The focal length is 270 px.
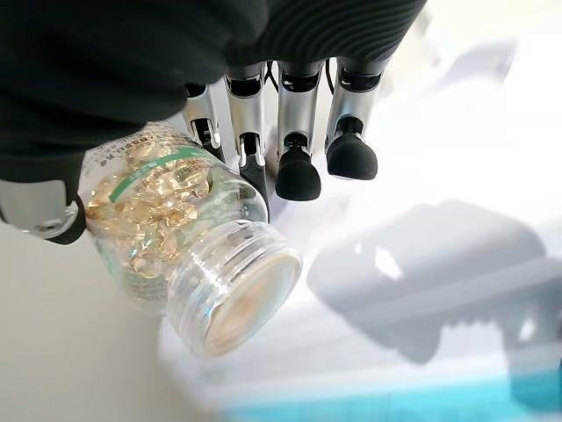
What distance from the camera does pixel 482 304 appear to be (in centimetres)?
17.6

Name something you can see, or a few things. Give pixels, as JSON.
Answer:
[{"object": "bottle", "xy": [181, 256]}]

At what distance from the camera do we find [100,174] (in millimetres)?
84

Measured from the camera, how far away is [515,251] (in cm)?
15.9

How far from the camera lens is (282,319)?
286 mm

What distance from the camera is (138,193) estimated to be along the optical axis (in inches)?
3.15
